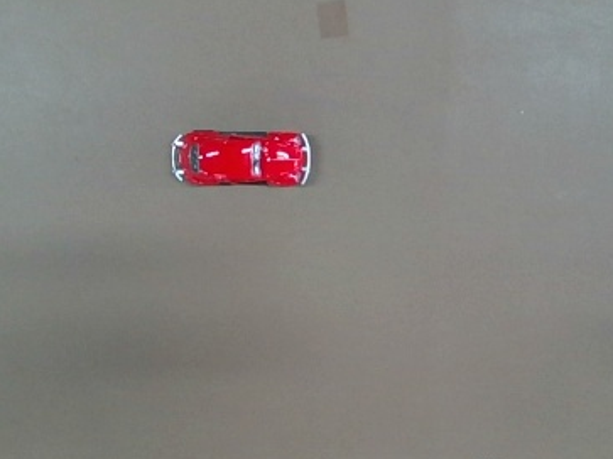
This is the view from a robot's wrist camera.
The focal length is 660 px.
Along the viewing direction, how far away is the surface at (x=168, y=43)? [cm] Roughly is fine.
56 cm
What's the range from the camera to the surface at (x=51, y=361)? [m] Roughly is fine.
0.61 m
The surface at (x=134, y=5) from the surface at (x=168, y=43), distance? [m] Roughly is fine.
0.04 m
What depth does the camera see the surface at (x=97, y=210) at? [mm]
583 mm
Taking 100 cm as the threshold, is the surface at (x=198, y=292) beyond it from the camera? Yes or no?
No
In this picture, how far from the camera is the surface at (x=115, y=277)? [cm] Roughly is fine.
59 cm
